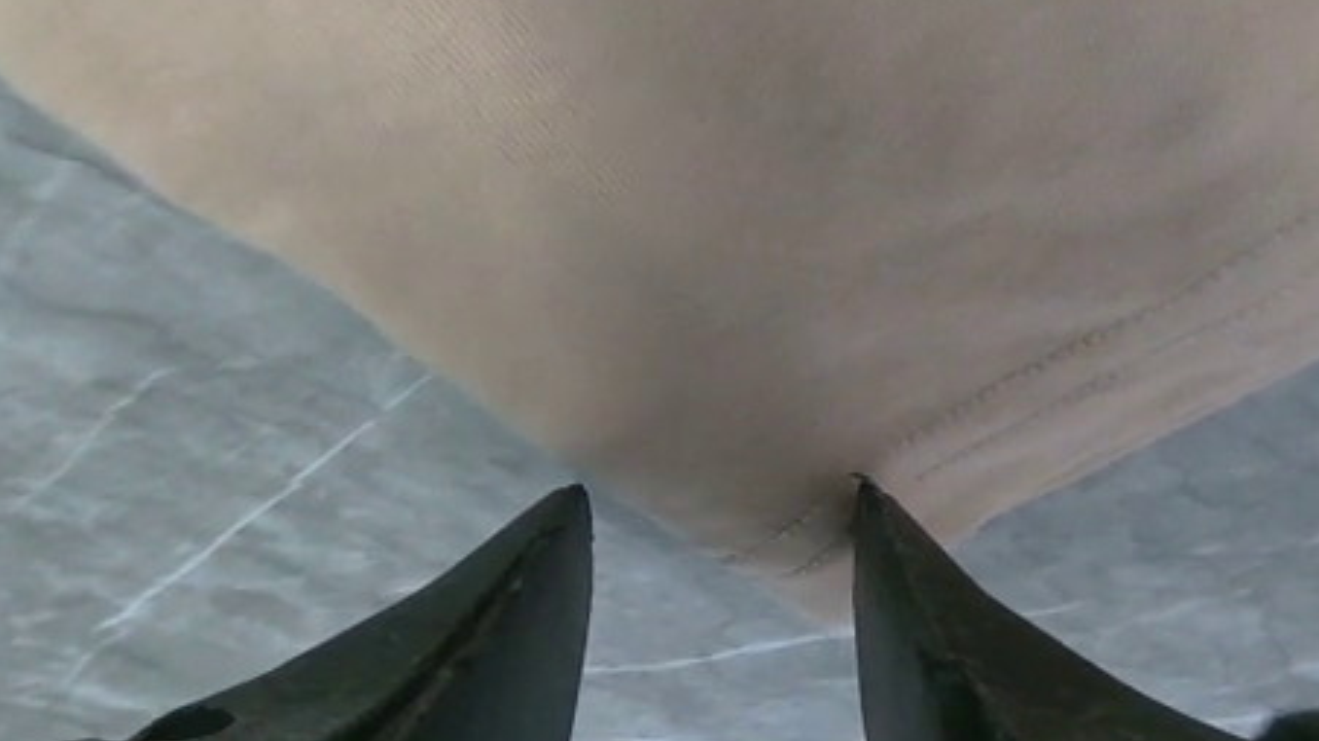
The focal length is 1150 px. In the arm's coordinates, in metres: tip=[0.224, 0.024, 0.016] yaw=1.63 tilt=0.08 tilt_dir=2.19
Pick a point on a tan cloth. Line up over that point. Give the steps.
Tan cloth: pixel (926, 86)
Spot straight below the gripper: (716, 474)
Offset right in the picture ≈ 0.023 m
Offset up in the picture ≈ 0.061 m
Picture right, in the arm's axes = (cos(yaw), sin(yaw)) = (cos(1.63), sin(1.63)) = (-0.059, 0.998)
Picture up, in the arm's axes = (-sin(yaw), cos(yaw)) = (-0.998, -0.059)
Move = offset right × picture right + offset up × picture up = 0.023 × (-0.059, 0.998) + 0.061 × (-0.998, -0.059) = (-0.062, 0.019) m
Target = tip + move = (0.224, 0.024) + (-0.062, 0.019) = (0.162, 0.043) m
Distance to move = √((-0.062)² + 0.019²) = 0.065 m
Lined up before moving (within 0.02 m)? 0.065 ≥ 0.02, so no
